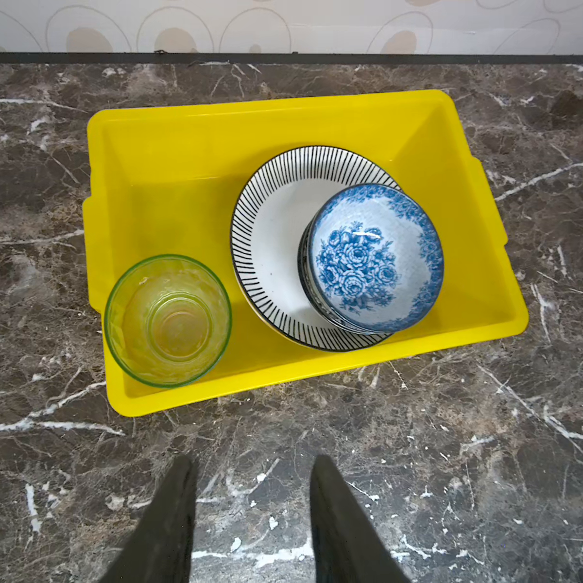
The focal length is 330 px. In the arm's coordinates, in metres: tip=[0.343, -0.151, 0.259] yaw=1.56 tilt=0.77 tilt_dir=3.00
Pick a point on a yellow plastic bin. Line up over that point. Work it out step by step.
Yellow plastic bin: at (176, 161)
Going straight down, the gripper lands at: (215, 421)
Offset right in the image ≈ -0.052 m
Offset up in the image ≈ 0.247 m
Image right, in the arm's axes = (cos(yaw), sin(yaw)) = (cos(1.56), sin(1.56)) = (0.011, 1.000)
Image up, in the arm's axes = (-sin(yaw), cos(yaw)) = (-1.000, 0.011)
Move = offset right * image right + offset up * image up = -0.052 * (0.011, 1.000) + 0.247 * (-1.000, 0.011) = (-0.248, -0.049) m
Goal = tip + move = (0.343, -0.151) + (-0.248, -0.049) = (0.095, -0.200) m
Distance to move = sqrt((-0.248)^2 + (-0.049)^2) = 0.253 m
Lined up before the move (within 0.02 m)? 0.253 >= 0.02, so no
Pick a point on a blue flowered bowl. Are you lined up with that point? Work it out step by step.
Blue flowered bowl: at (370, 253)
Going straight down, the gripper lands at: (215, 421)
Offset right in the image ≈ 0.138 m
Offset up in the image ≈ 0.144 m
Image right, in the arm's axes = (cos(yaw), sin(yaw)) = (cos(1.56), sin(1.56)) = (0.011, 1.000)
Image up, in the arm's axes = (-sin(yaw), cos(yaw)) = (-1.000, 0.011)
Move = offset right * image right + offset up * image up = 0.138 * (0.011, 1.000) + 0.144 * (-1.000, 0.011) = (-0.142, 0.140) m
Goal = tip + move = (0.343, -0.151) + (-0.142, 0.140) = (0.201, -0.011) m
Distance to move = sqrt((-0.142)^2 + 0.140^2) = 0.199 m
Lined up (within 0.02 m)? 0.199 >= 0.02, so no
